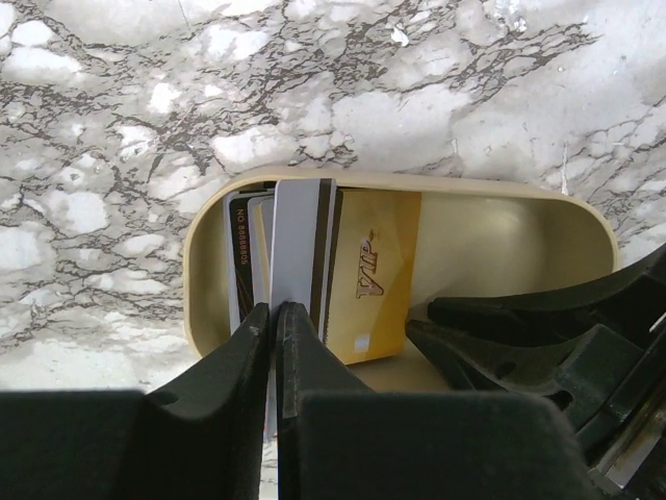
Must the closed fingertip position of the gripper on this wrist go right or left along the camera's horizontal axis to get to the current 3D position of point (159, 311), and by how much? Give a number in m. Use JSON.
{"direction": "left", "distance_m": 0.074}

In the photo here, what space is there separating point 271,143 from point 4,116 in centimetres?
12.4

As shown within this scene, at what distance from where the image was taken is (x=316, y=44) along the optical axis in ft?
0.672

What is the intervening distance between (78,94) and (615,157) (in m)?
0.263

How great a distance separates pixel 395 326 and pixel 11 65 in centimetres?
22.0

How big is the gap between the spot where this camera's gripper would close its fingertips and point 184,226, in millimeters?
99

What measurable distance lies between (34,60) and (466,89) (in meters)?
0.199

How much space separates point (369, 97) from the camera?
215 millimetres

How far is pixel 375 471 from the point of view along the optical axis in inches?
1.20

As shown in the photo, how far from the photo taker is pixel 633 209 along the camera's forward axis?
248mm

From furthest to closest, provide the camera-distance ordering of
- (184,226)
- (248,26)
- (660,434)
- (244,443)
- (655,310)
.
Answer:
(184,226), (248,26), (655,310), (660,434), (244,443)

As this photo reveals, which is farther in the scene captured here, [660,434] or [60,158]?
[60,158]

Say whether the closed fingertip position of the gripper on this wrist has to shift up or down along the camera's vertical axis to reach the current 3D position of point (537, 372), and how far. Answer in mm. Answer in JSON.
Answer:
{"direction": "down", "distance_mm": 18}

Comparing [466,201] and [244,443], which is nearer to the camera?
[244,443]

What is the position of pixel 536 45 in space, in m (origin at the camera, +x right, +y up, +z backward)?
(0.094, 0.095, -0.217)

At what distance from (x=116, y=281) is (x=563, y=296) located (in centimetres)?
20.7

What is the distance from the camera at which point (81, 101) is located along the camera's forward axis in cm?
19.9

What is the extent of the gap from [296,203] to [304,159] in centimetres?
8.0

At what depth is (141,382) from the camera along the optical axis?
0.246m

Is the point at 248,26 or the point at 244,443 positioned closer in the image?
the point at 244,443

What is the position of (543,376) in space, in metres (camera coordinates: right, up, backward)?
(0.063, -0.038, -0.140)

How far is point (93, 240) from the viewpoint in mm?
219

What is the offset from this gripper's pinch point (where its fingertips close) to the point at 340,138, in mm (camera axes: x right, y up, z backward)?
(22, 74, -71)

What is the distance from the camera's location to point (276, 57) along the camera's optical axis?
204 millimetres

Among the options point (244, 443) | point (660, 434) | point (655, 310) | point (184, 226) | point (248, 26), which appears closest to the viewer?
point (244, 443)

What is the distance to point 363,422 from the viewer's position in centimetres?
3.2

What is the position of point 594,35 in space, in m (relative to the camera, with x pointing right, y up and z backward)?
(0.121, 0.099, -0.219)
